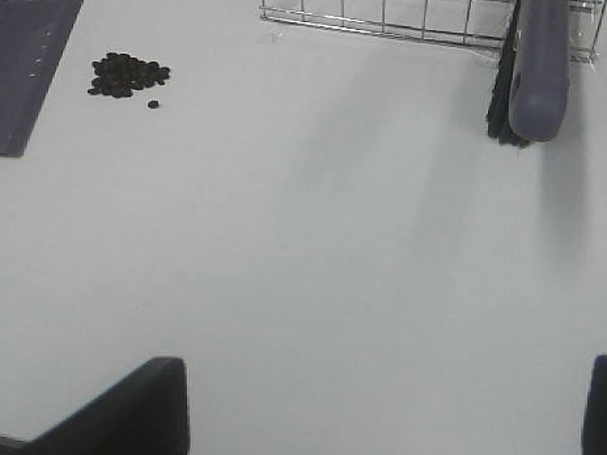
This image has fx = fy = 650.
Input: How much more must the gripper move forward for its fingers to be level with the brush at (x=540, y=46), in millimetres?
Output: I'd say 250 mm.
Input: Tell me if the brush at (x=540, y=46) is further right than the fingers. Write 1 for yes and 0 for no.
Output: 1
